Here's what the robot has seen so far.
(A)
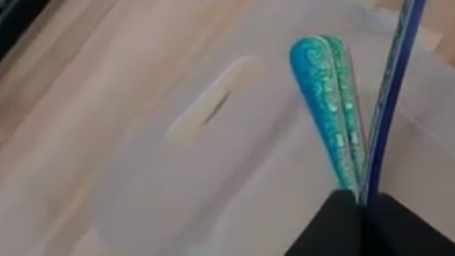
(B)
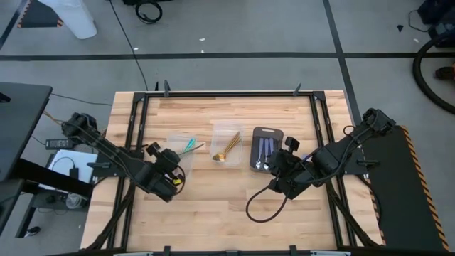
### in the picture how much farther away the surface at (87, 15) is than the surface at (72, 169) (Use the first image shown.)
5.3 centimetres

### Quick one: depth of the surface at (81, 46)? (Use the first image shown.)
38.2 centimetres

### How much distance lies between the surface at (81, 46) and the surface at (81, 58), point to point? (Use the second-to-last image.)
1.0 centimetres

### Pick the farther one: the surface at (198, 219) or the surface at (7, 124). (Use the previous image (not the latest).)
the surface at (7, 124)

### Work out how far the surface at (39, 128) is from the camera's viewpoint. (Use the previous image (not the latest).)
36.9 centimetres

